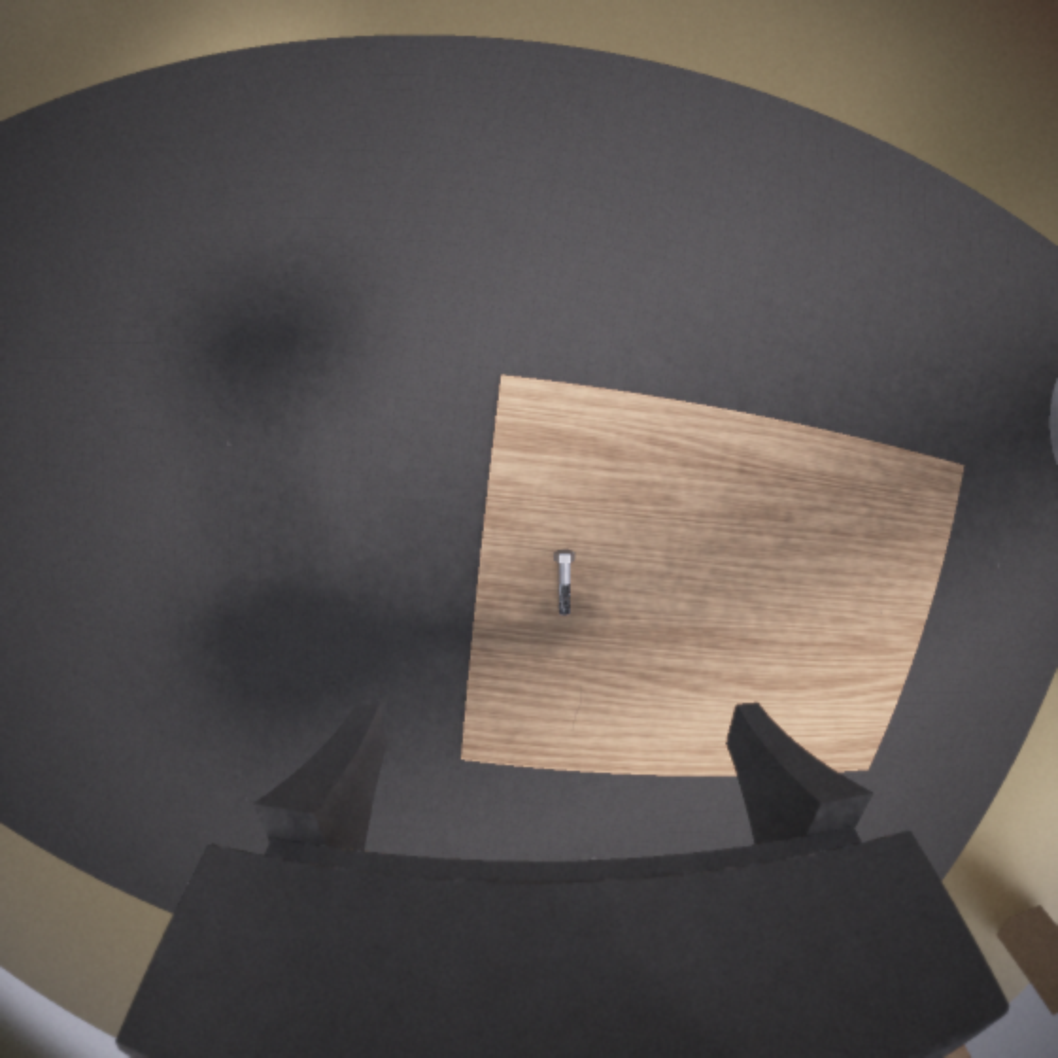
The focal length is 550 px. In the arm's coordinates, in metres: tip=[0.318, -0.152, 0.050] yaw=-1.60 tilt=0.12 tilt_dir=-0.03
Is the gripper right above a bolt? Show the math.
Bolt: pixel (563, 579)
Spot straight below the gripper: (546, 585)
Error right in the image ≈ 0.009 m
Error up in the image ≈ 0.006 m
Image right, in the arm's axes = (cos(yaw), sin(yaw)) = (cos(-1.60), sin(-1.60)) = (-0.029, -1.000)
Image up, in the arm's axes = (-sin(yaw), cos(yaw)) = (1.000, -0.029)
Move = error right * image right + error up * image up = 0.009 * (-0.029, -1.000) + 0.006 * (1.000, -0.029) = (0.006, -0.009) m
Goal = tip + move = (0.318, -0.152) + (0.006, -0.009) = (0.324, -0.161) m
Length of the move = sqrt(0.006^2 + (-0.009)^2) = 0.011 m
Lined up (within 0.02 m)? 0.011 < 0.02, so yes
